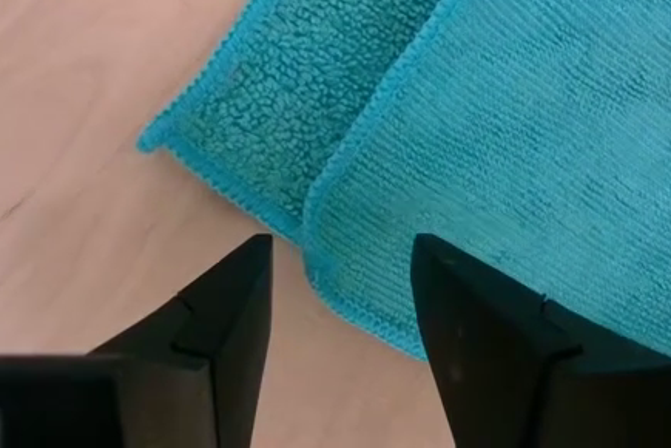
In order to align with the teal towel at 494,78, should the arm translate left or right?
Confirmed: right.

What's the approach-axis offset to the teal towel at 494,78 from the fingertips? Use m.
Something like 0.031 metres.

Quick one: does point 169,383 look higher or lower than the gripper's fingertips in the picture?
In the picture, point 169,383 appears lower than the gripper's fingertips.

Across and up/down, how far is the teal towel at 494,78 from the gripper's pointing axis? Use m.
Shift 0.040 metres to the right and 0.035 metres up.

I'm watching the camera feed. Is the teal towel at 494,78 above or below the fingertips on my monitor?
The teal towel at 494,78 appears above the fingertips in the picture.

